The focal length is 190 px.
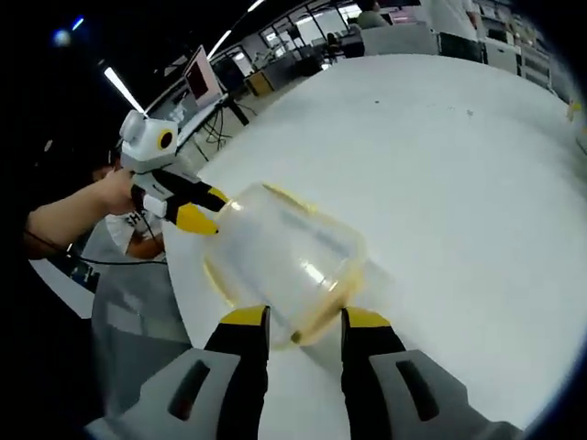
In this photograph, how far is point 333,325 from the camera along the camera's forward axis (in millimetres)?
169

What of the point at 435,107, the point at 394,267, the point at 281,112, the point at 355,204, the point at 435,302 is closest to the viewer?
the point at 435,302

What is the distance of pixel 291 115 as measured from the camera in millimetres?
516

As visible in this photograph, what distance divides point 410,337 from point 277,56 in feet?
17.939

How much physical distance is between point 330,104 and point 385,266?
0.442 meters

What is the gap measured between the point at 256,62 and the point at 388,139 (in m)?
5.558

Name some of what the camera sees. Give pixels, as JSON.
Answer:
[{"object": "container", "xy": [289, 261]}]

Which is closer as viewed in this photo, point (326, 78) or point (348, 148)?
point (348, 148)

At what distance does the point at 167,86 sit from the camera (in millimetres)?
3327

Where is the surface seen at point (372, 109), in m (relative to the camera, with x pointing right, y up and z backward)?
(0.155, 0.242, -0.345)

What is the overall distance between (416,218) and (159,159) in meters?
0.319

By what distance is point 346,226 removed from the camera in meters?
0.222

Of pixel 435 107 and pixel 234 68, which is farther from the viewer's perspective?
pixel 234 68

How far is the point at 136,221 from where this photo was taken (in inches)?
26.00

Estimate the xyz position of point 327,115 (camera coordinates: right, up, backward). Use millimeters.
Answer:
(65, 252, -407)

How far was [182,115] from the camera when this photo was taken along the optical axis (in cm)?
384.3

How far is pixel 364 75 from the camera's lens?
0.496m

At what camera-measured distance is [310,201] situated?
275mm
